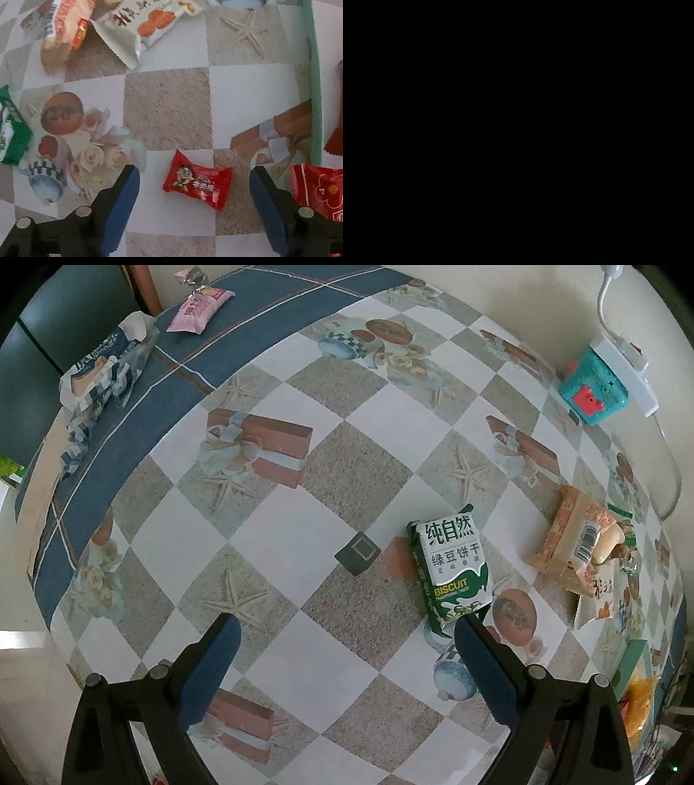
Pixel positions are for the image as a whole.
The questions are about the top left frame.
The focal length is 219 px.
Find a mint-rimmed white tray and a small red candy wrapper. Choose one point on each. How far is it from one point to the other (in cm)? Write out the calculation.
Mint-rimmed white tray: pixel (317, 74), depth ≈ 12.8 cm
Small red candy wrapper: pixel (198, 183), depth ≈ 13.0 cm
Difference in the image plane ≈ 10.6 cm
Depth difference = 13.0 - 12.8 = 0.2 cm
Total distance = sqrt(difference in the image plane^2 + depth difference^2) = sqrt(10.6^2 + 0.2^2) = 10.6 cm
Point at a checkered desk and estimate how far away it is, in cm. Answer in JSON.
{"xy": [168, 105], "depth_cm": 15.9}
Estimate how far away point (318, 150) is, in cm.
11.7
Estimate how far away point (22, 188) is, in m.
0.156
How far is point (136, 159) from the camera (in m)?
0.152
